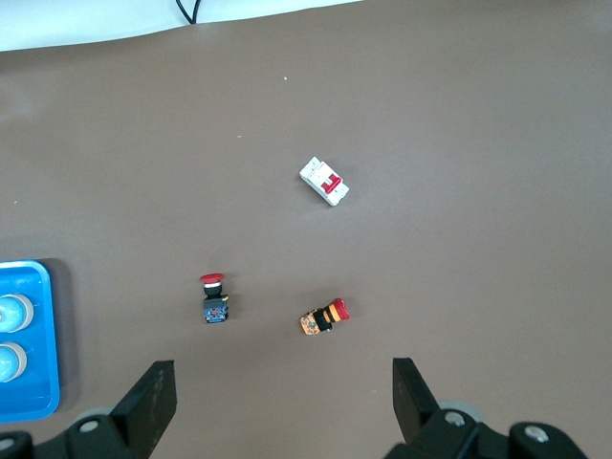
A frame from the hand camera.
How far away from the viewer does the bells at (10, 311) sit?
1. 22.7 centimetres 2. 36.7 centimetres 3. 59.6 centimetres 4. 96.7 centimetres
3. 59.6 centimetres
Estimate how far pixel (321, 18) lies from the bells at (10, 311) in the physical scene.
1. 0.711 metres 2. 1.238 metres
1. 0.711 metres
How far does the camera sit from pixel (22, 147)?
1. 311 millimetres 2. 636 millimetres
2. 636 millimetres
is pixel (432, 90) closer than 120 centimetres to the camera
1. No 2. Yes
2. Yes
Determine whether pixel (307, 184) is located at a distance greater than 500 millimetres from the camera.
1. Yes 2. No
1. Yes
